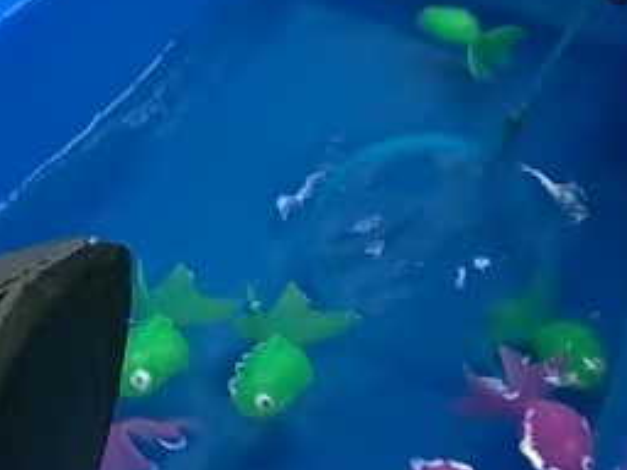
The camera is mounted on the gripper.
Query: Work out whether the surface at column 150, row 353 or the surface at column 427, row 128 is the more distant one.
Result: The surface at column 427, row 128
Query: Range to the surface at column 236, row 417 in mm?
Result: 232 millimetres
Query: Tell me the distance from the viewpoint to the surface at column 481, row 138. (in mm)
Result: 314 millimetres
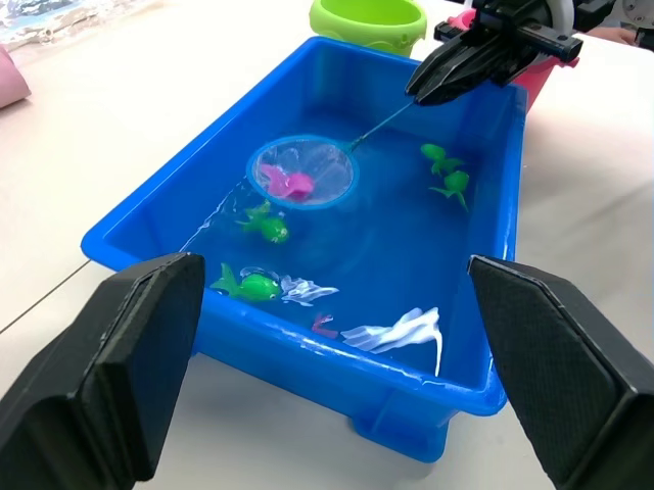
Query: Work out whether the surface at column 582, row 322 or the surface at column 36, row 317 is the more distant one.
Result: The surface at column 36, row 317
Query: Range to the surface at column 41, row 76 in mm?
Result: 459 millimetres
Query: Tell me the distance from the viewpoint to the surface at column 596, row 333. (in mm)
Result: 63 millimetres
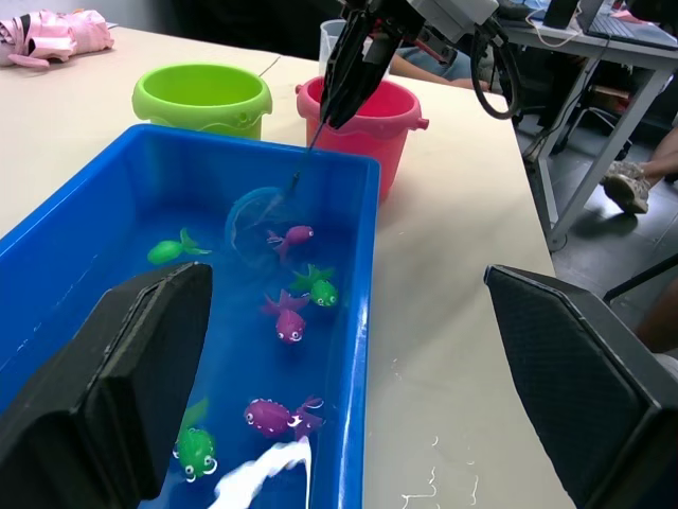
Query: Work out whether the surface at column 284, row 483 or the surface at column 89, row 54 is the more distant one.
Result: The surface at column 89, row 54
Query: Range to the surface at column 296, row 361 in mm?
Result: 258 millimetres
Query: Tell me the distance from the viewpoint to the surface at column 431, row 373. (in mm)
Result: 285 millimetres
